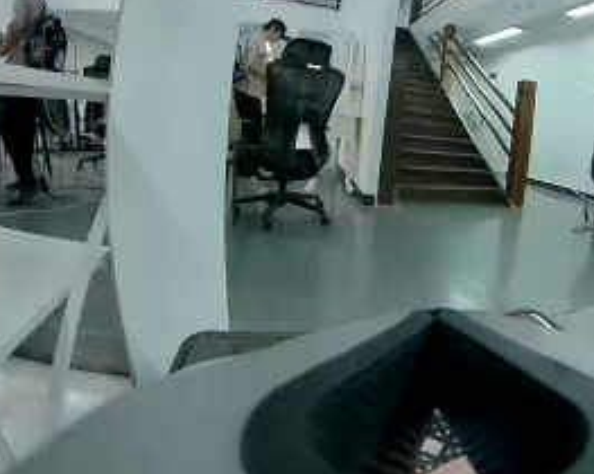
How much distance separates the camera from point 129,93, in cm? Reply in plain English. Looking through the camera, point 129,93 is about 68.5 centimeters away.
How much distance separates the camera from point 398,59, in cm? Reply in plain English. Looking through the camera, point 398,59 is about 239.7 centimeters away.
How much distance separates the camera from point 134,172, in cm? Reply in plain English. Looking through the camera, point 134,172 is about 74.0 centimeters away.
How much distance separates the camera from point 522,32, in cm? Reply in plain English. Looking through the camera, point 522,32 is about 360.3 centimeters away.
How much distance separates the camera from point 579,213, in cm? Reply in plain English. Looking through the camera, point 579,213 is about 252.6 centimeters away.
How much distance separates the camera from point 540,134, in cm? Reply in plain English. Looking through the camera, point 540,134 is about 361.0 centimeters away.
